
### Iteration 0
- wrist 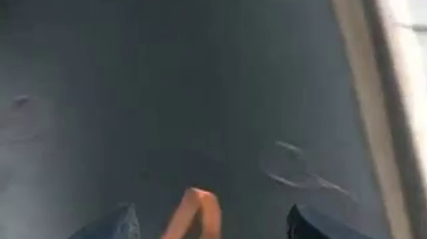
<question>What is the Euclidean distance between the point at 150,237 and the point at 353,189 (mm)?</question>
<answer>169</answer>

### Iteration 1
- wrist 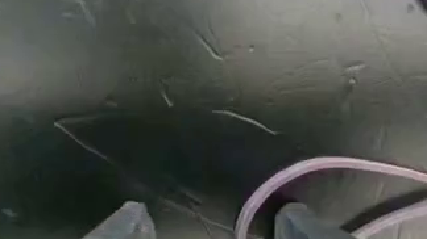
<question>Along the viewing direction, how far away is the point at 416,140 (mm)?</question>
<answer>109</answer>
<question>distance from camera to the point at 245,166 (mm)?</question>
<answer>103</answer>
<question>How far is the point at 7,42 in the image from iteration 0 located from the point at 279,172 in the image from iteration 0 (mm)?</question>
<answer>229</answer>
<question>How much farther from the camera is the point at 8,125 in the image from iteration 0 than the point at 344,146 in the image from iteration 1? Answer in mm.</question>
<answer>192</answer>

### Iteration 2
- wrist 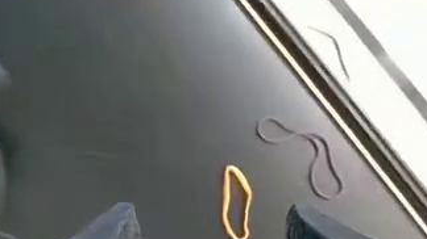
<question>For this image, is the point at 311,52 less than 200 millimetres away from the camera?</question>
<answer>No</answer>
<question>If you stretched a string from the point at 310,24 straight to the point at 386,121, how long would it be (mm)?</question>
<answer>483</answer>

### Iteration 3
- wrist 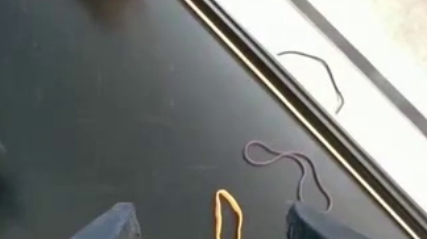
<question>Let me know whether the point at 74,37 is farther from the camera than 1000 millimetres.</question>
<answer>No</answer>
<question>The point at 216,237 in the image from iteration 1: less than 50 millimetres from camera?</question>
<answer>No</answer>
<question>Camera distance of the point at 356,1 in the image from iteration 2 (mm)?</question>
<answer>1913</answer>

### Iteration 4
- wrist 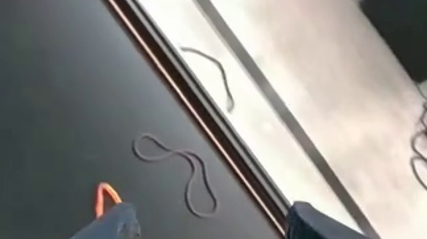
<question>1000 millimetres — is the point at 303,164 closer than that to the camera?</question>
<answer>No</answer>
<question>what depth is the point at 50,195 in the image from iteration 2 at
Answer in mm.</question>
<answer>388</answer>
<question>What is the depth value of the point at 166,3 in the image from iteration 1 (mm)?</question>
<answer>94</answer>
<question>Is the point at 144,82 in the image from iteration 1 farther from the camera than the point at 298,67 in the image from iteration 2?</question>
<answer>No</answer>
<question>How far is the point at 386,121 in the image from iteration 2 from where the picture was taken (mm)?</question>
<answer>1702</answer>
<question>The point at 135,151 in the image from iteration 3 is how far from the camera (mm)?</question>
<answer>476</answer>
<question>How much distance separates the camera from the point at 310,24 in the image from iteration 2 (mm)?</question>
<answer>1774</answer>
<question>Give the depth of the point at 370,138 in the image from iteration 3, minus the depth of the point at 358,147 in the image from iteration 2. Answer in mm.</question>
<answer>1164</answer>
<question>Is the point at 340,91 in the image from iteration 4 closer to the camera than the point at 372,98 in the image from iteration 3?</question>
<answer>No</answer>
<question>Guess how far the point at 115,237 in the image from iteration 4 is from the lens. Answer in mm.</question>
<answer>80</answer>
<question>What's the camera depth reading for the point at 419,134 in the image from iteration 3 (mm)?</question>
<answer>1774</answer>
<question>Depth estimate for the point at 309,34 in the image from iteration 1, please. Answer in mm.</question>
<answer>100</answer>
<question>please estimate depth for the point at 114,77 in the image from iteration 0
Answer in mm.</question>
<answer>324</answer>
